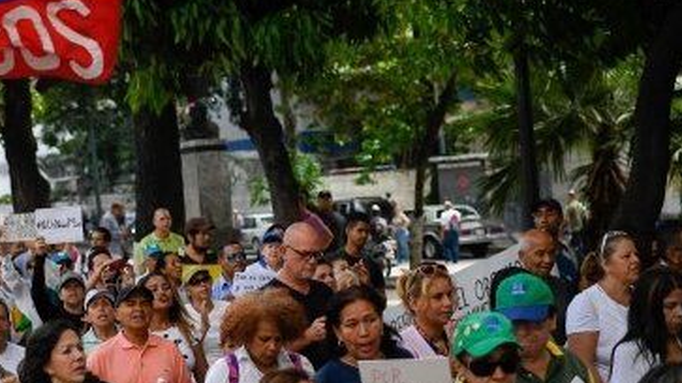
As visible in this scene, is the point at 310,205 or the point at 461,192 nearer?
the point at 310,205

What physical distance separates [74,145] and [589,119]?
48099 millimetres

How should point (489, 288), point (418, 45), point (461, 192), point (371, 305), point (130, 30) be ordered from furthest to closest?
point (461, 192) > point (418, 45) > point (130, 30) > point (489, 288) > point (371, 305)

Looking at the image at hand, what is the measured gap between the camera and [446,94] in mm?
33623

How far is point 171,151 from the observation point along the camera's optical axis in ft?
67.4

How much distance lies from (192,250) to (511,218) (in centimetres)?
3461

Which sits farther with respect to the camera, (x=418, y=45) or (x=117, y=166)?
(x=117, y=166)

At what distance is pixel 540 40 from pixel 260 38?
2.21 m

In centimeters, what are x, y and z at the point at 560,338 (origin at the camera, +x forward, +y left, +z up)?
(1070, -139, -94)

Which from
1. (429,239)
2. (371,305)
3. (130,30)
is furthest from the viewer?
(429,239)

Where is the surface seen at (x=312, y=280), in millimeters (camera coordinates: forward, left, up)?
(8780, 148, -469)

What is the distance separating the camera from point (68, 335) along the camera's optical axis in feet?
23.7

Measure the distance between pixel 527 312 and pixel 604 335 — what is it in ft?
3.82

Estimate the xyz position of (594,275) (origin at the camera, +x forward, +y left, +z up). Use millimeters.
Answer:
(9761, -1461, -483)

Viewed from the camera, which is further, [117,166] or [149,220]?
[117,166]

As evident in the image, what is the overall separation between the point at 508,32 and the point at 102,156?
58.3 m

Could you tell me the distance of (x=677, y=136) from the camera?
21.4 meters

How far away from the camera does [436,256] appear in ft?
135

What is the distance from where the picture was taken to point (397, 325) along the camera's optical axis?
793cm

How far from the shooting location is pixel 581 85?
20109 millimetres

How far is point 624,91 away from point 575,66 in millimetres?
7562

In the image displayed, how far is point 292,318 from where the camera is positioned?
23.4 ft

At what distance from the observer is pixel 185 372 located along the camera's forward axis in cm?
832
